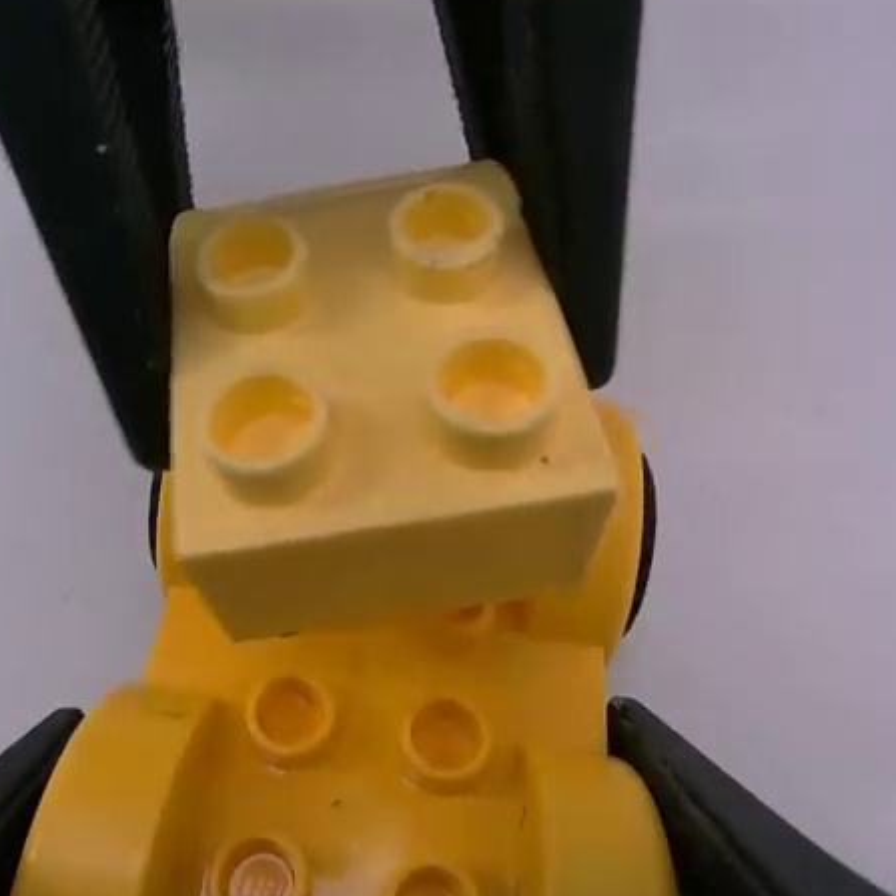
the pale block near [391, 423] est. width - 0.032 m
